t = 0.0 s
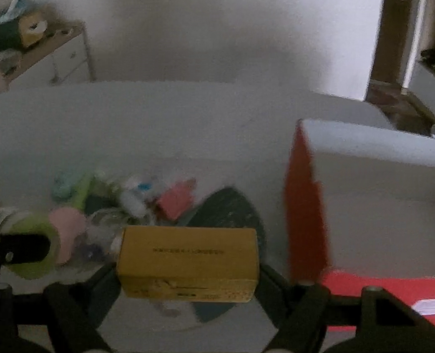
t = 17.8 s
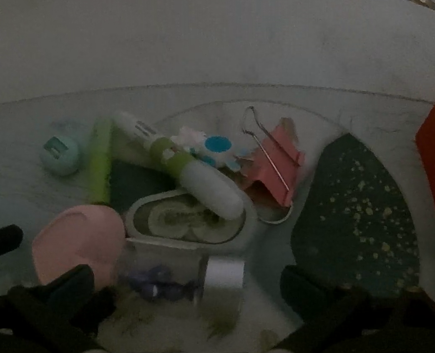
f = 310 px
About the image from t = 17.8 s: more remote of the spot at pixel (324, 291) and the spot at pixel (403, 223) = the spot at pixel (403, 223)
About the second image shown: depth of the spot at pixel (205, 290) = 14.1 cm
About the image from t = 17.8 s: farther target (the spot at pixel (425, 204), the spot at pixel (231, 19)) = the spot at pixel (231, 19)
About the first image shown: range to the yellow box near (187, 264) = 13.4 cm
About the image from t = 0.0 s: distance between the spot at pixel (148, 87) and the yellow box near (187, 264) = 59.2 cm
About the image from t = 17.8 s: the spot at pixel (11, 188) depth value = 21.9 cm
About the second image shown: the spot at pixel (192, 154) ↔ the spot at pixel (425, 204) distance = 18.7 cm
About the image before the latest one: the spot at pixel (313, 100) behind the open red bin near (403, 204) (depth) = 23.8 cm
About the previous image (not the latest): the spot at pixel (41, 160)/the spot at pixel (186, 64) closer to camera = the spot at pixel (41, 160)
